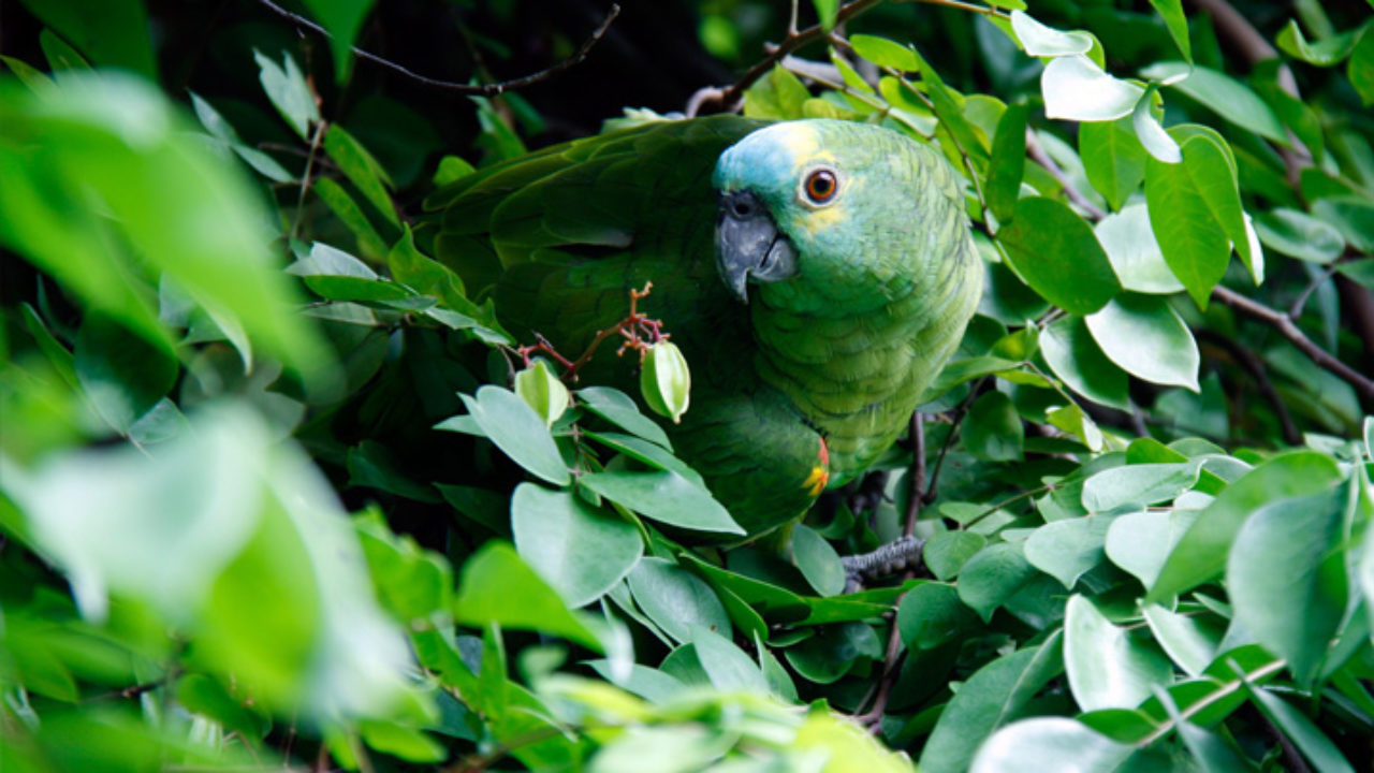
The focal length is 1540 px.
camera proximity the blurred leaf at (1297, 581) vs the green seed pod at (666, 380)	The blurred leaf.
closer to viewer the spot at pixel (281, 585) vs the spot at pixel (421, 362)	The spot at pixel (281, 585).
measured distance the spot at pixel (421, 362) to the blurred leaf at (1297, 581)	29.8 centimeters.
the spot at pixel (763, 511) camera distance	55.5 centimeters.
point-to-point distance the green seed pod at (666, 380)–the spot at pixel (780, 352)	12.8 centimeters.
